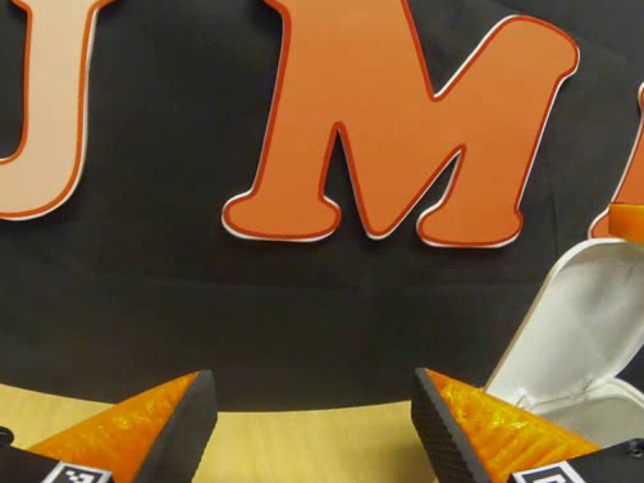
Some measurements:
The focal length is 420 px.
Input: depth of the point at column 142, row 361
Output: Roughly 464 millimeters
Input: The point at column 85, row 187 is it farther from camera than the point at column 72, row 308?
Output: Nope
Input: how far away is the point at column 292, row 274 from the camera in this shot
Output: Roughly 438 millimeters
Input: The point at column 306, row 45 — depth?
Output: Roughly 313 millimeters
Input: The point at column 524, row 54 — depth?
Output: Roughly 358 millimeters
Input: Distance of the point at column 144, row 153 from camera < 700 millimeters?
Output: Yep
